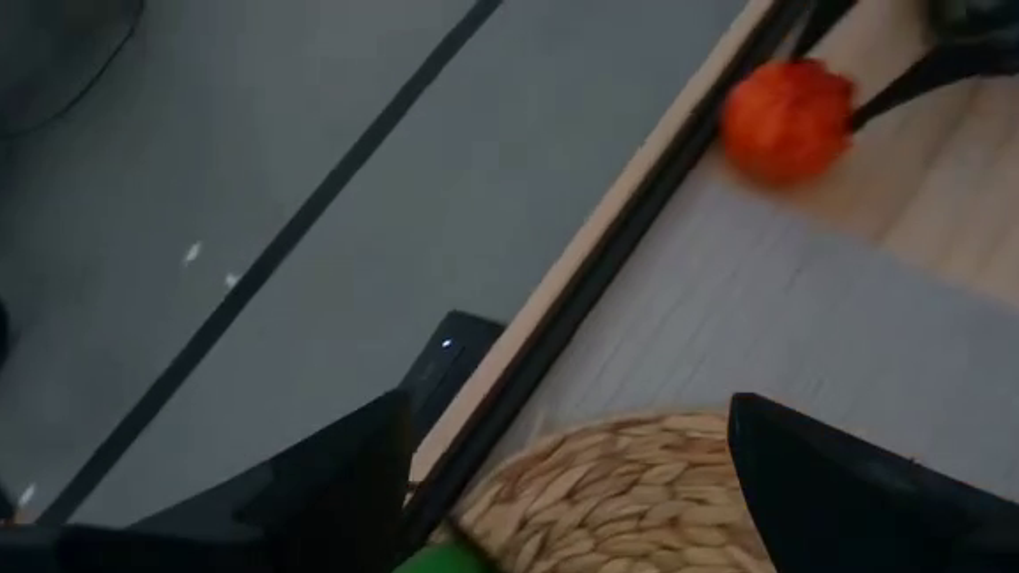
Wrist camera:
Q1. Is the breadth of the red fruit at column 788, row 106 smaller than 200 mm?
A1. yes

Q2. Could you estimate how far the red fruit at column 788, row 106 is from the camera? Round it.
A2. Looks like 35 cm.

